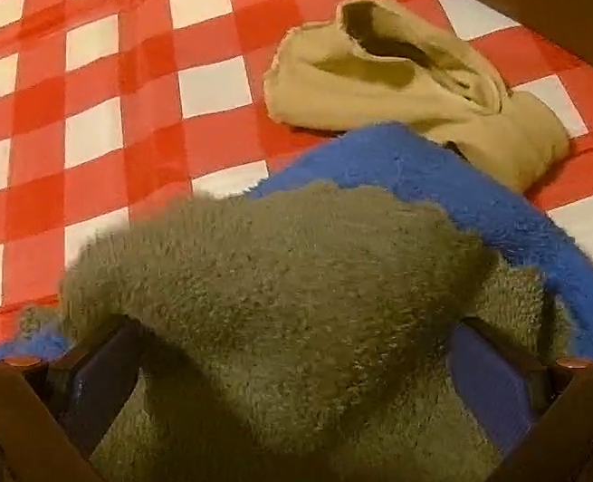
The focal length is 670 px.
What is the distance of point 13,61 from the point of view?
295mm

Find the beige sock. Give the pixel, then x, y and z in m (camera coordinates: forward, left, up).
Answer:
(414, 84), at (0.219, -0.039, 0.051)

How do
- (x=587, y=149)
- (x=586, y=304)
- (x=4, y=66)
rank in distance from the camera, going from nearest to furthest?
(x=586, y=304)
(x=587, y=149)
(x=4, y=66)

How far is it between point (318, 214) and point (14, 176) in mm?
161

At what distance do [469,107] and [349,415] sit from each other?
11.2 cm

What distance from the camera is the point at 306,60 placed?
0.231 m

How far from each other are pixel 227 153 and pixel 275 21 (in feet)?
0.221

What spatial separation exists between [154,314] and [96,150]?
0.135 meters

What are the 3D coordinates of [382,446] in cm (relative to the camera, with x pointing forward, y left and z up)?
(13.4, -1.7, -4.2)

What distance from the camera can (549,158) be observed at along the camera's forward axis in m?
0.199

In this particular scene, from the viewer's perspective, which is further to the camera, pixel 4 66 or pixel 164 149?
pixel 4 66

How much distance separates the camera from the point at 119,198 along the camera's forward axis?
239mm

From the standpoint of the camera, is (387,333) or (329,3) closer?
(387,333)

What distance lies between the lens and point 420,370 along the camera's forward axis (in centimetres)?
14.3

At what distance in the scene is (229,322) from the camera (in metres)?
0.140

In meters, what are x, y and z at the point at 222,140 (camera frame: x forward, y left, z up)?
(0.241, 0.027, 0.036)

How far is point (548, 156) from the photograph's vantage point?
0.198 metres

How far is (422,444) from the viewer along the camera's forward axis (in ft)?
0.439
